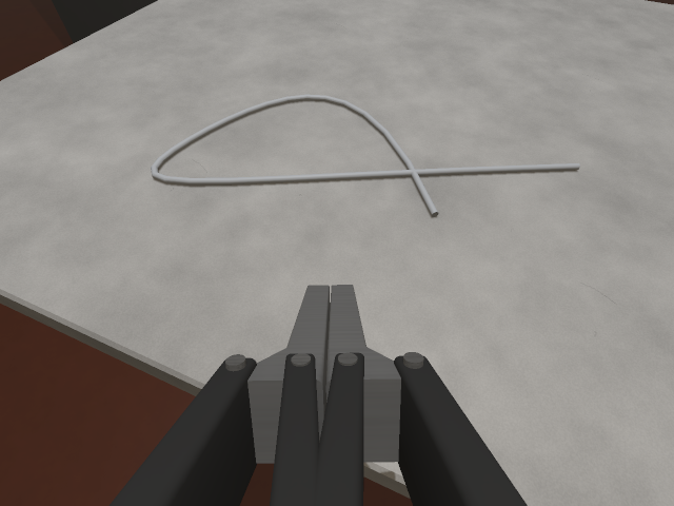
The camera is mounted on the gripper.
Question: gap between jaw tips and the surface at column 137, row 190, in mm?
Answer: 163 mm.

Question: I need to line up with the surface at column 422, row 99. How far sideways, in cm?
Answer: Right: 7.1 cm.

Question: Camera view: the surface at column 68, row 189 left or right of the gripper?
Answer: Left.

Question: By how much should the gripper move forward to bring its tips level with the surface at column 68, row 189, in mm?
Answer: 101 mm.

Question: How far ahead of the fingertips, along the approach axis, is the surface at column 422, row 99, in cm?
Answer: 19.9 cm.

